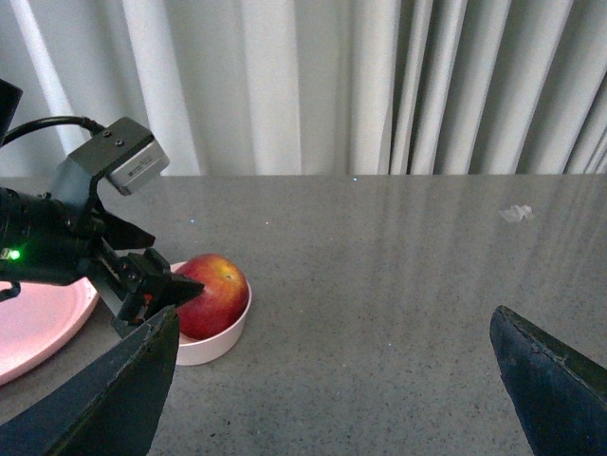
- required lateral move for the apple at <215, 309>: Left
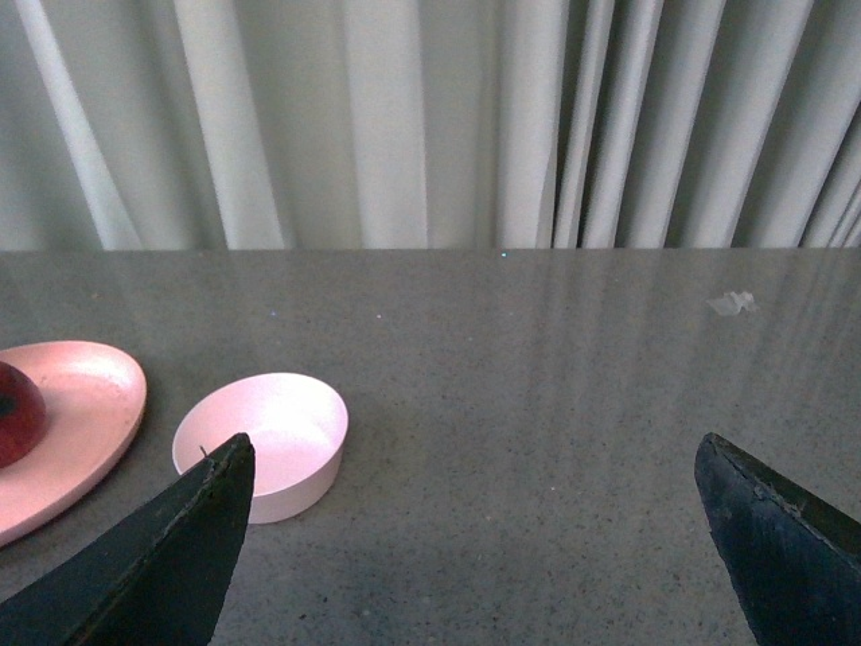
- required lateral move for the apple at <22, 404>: Left
